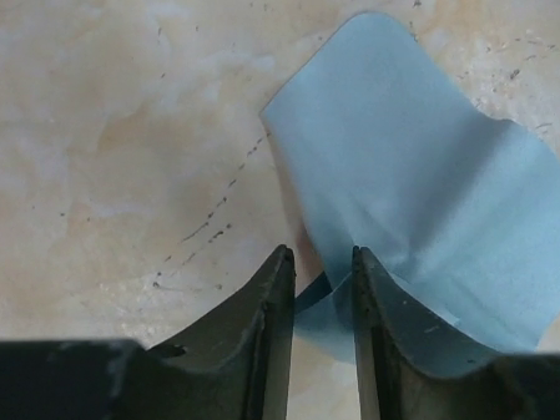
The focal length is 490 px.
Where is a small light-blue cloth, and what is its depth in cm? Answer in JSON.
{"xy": [468, 208], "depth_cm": 15.3}
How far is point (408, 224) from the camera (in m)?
0.156
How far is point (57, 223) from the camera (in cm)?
16.1
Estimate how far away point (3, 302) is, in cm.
16.4
